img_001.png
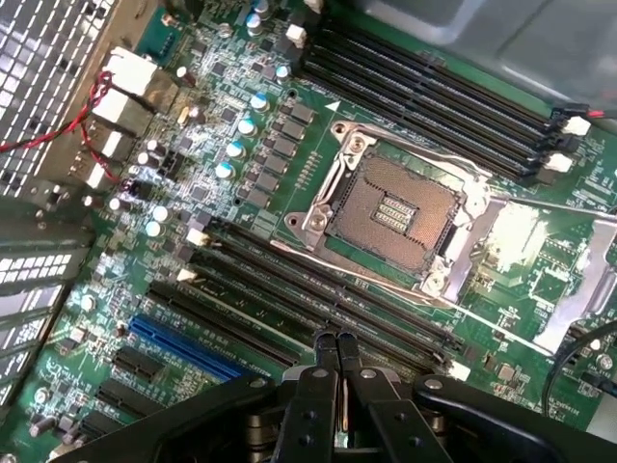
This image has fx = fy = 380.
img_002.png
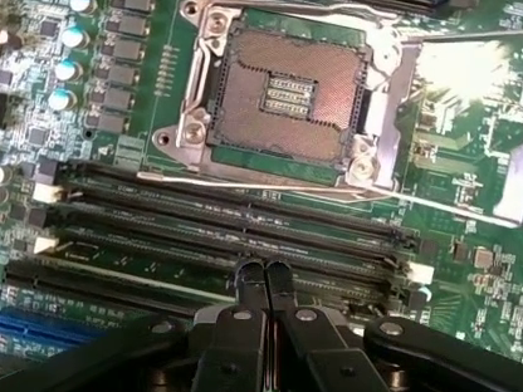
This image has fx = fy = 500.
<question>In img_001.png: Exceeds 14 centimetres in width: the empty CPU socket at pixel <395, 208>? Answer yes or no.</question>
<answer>No</answer>
